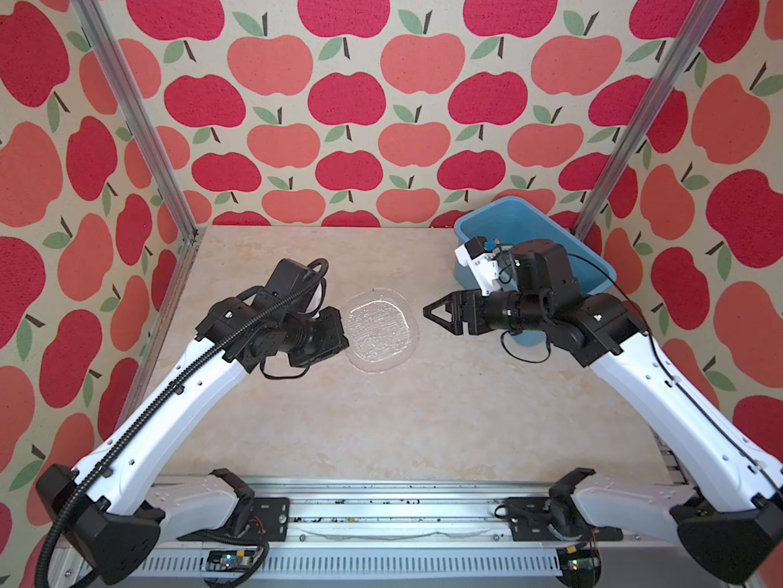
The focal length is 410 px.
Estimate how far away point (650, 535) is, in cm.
53.1
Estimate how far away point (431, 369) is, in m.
0.953
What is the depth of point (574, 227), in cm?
125.1
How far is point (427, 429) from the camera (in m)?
0.864
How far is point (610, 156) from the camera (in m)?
1.072
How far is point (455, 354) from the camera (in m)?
0.971
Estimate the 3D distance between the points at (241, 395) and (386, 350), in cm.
38.8
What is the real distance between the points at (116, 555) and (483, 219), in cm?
92.8
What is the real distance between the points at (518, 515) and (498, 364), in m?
0.314
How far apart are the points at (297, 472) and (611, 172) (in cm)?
106.3
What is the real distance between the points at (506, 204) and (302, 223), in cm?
60.0
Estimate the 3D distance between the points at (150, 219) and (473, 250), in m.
0.864
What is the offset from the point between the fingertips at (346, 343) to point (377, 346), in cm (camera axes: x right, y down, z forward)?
5.5, 0.8, 1.1
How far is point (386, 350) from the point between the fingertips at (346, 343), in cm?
7.5
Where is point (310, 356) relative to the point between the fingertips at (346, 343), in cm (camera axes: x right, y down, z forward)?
-5.1, 0.4, -9.0
